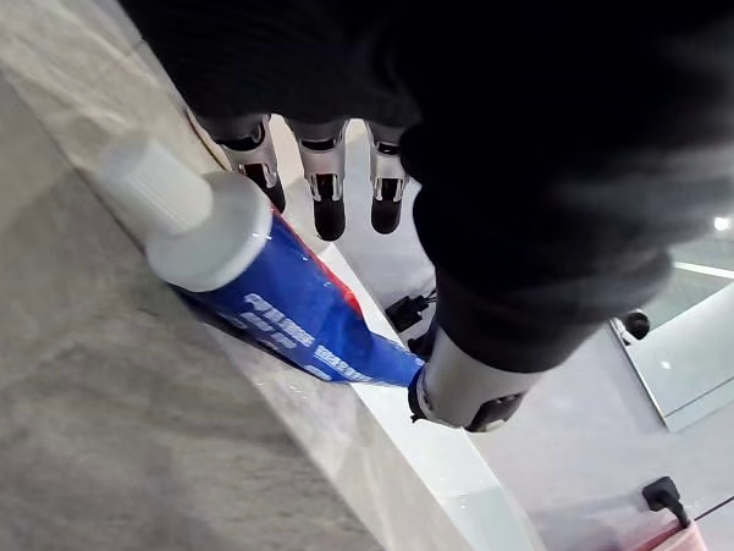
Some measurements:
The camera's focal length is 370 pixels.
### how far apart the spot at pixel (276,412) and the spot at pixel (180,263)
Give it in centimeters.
Around 4.7 centimeters, point to point.

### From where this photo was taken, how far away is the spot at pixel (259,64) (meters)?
I'd say 0.064 meters.

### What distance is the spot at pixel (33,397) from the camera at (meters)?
The camera is 0.098 meters from the spot at pixel (33,397).

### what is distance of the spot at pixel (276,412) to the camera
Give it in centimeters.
It's roughly 10.3 centimeters from the lens.

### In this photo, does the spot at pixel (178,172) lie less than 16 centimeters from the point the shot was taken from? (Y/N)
Y

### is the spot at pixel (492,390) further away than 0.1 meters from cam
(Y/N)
N

